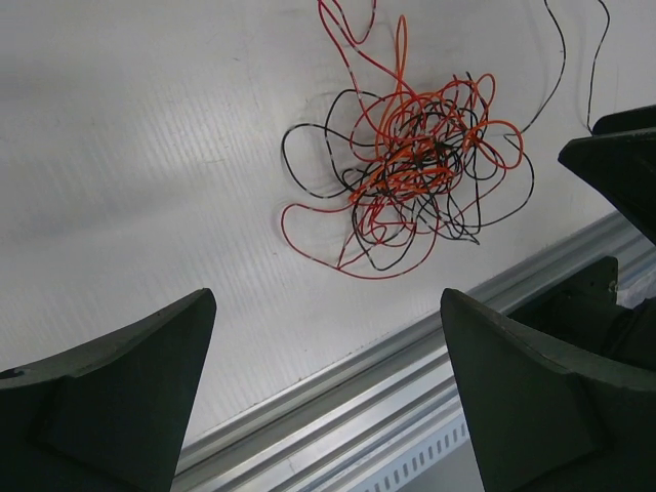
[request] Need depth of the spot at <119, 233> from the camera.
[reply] Maybe 0.229 metres.
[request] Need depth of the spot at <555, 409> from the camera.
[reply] Maybe 0.073 metres.
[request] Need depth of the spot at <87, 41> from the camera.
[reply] Maybe 0.201 metres.
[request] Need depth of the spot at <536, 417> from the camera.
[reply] Maybe 0.080 metres.
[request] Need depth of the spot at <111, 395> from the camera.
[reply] Maybe 0.082 metres.
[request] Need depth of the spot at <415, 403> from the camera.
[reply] Maybe 0.371 metres.
